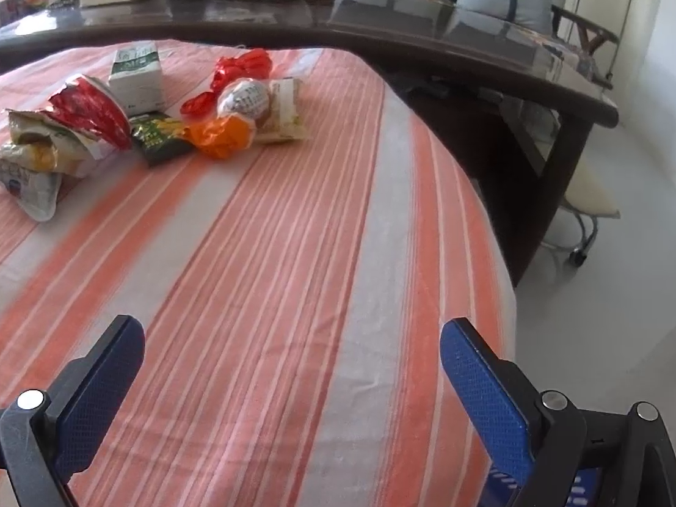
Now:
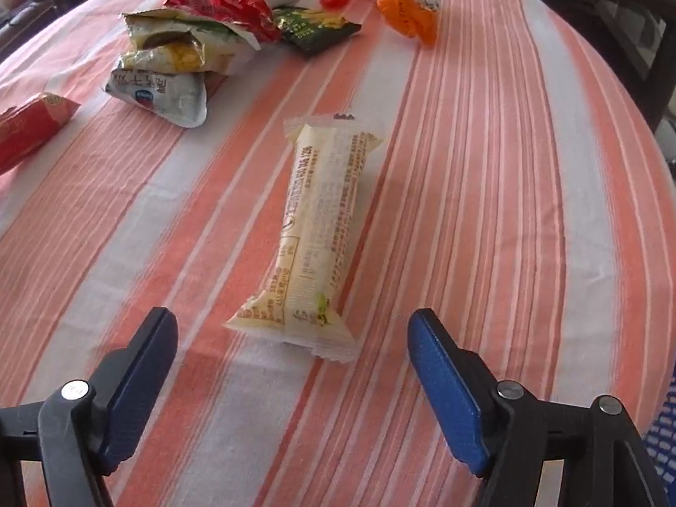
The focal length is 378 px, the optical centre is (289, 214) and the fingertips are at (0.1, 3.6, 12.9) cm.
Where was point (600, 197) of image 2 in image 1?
[396, 305]
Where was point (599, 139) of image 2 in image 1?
[415, 247]
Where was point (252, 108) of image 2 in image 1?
[93, 209]
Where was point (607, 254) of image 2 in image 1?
[389, 362]
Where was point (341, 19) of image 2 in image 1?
[192, 131]
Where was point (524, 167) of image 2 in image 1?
[313, 278]
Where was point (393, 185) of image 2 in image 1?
[186, 289]
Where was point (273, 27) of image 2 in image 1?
[125, 136]
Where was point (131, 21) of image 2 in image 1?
[12, 118]
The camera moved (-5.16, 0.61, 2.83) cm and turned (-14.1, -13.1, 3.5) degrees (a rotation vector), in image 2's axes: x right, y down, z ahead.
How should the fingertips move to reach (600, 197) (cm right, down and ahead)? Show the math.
Same point in image 1: (396, 305)
Lens distortion: too large to triangulate
Depth by eye ≈ 12.6 cm
Right of the camera ≈ 13.9 cm
Down from the camera ≈ -0.8 cm
Offset = (right, down, depth) − fingertips = (13.9, -0.8, 12.6) − (0.1, 3.6, 12.9) = (13.8, -4.4, -0.3) cm
Would the fingertips close on that exact spot? no
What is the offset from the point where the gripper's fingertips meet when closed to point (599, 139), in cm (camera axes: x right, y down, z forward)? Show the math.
Same point in image 1: (415, 247)
Lens distortion: too large to triangulate
Depth by eye ≈ 14.3 cm
Right of the camera ≈ 16.0 cm
Down from the camera ≈ -3.9 cm
Offset = (right, down, depth) − fingertips = (16.0, -3.9, 14.3) − (0.1, 3.6, 12.9) = (15.9, -7.5, 1.4) cm
Would the fingertips close on that exact spot? no
